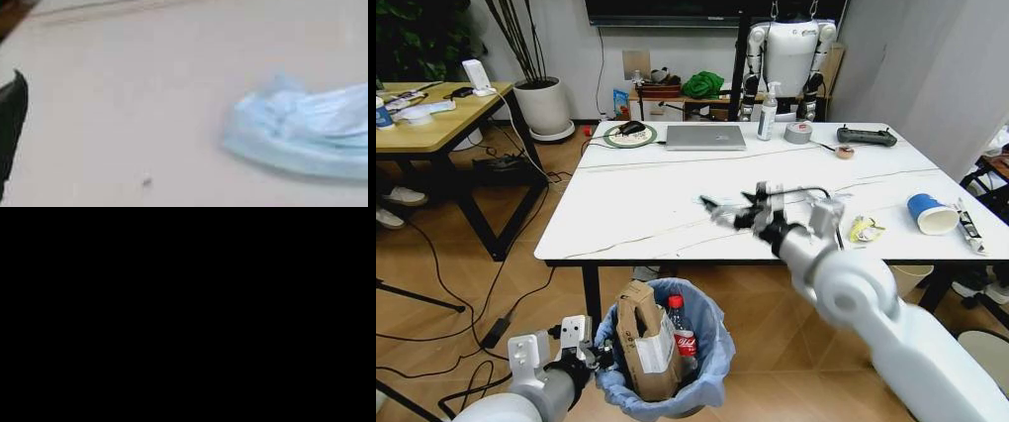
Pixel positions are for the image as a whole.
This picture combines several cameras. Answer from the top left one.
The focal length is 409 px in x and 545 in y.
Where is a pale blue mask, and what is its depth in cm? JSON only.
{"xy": [324, 130], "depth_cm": 33.8}
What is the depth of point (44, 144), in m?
0.441
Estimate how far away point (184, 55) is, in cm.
47.3
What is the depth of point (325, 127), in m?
0.341
